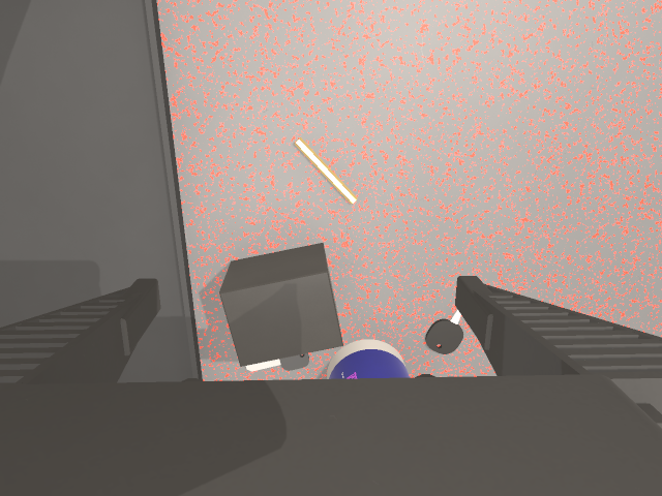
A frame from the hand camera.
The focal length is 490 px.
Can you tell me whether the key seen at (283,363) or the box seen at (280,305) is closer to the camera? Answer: box
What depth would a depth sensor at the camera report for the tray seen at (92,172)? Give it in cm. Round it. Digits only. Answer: 32
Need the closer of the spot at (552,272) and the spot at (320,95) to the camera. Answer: spot at (320,95)
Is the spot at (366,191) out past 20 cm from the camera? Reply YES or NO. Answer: YES
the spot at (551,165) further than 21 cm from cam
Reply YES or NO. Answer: YES
